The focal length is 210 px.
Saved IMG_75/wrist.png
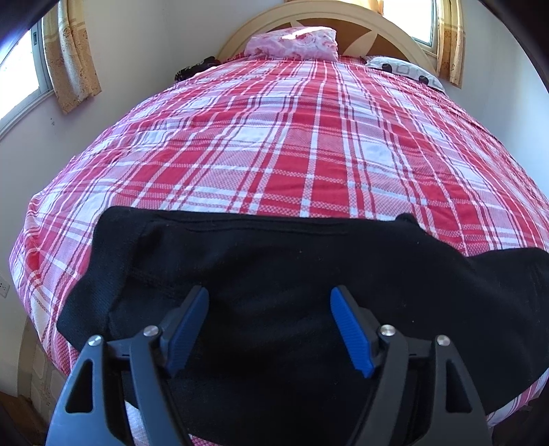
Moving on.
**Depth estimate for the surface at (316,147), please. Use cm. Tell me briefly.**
Somewhere near 23.0 cm.

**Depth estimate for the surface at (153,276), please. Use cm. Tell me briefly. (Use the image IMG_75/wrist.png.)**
I'd estimate 12.0 cm.

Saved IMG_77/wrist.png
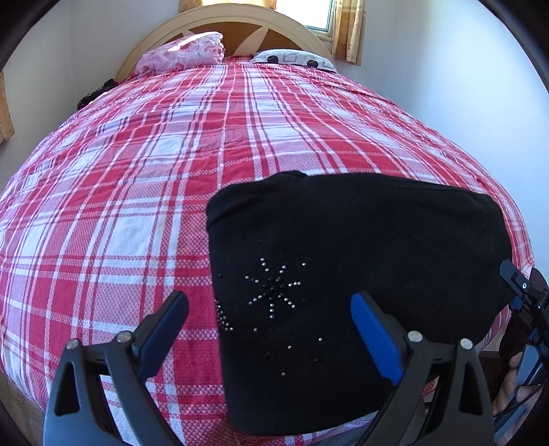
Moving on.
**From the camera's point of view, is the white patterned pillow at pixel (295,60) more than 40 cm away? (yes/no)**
Yes.

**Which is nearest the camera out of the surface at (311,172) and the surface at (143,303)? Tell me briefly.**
The surface at (143,303) is nearer the lens.

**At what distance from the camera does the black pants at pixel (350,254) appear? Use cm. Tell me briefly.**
Roughly 11.9 cm from the viewpoint.

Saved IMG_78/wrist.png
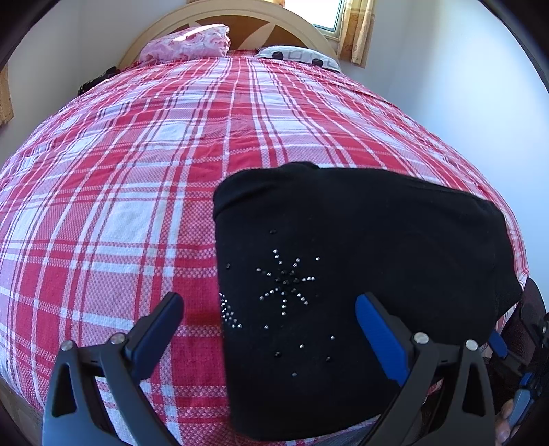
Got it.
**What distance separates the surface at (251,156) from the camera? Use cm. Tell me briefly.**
19.9 cm.

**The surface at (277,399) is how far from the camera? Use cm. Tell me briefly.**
Roughly 7.7 cm.

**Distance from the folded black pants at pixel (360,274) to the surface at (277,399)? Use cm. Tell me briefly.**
Straight line: 7.8 cm.

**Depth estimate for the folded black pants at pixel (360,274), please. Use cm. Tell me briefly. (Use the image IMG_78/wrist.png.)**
Looks like 10.5 cm.

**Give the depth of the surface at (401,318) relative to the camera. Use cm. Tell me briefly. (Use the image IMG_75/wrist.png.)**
It's 10.0 cm away.

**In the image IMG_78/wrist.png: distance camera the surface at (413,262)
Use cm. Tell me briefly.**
Maybe 10.5 cm.

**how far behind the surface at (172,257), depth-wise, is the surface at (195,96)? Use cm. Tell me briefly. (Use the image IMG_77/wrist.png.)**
The surface at (195,96) sits 25.5 cm further back.

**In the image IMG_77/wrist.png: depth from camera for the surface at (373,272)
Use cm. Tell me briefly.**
11.2 cm or so.

